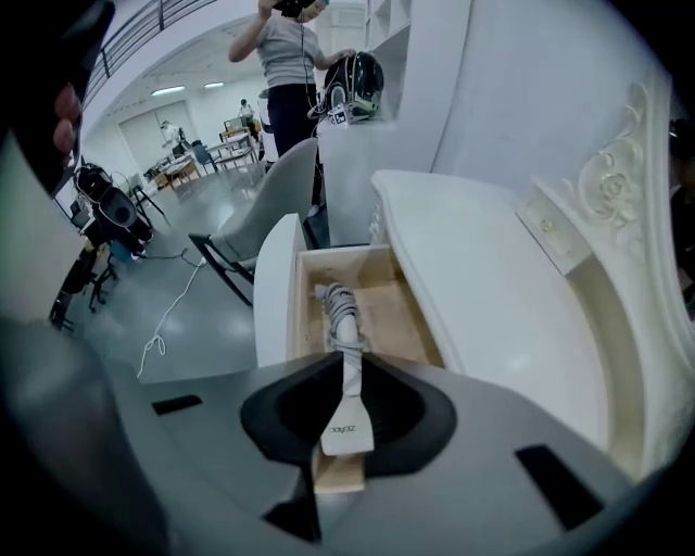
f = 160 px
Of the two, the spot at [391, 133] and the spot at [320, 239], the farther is the spot at [320, 239].
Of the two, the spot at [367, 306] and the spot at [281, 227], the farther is the spot at [367, 306].
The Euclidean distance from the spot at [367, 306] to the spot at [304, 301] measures 11.5 cm.
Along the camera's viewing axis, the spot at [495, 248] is 20.7 cm out.
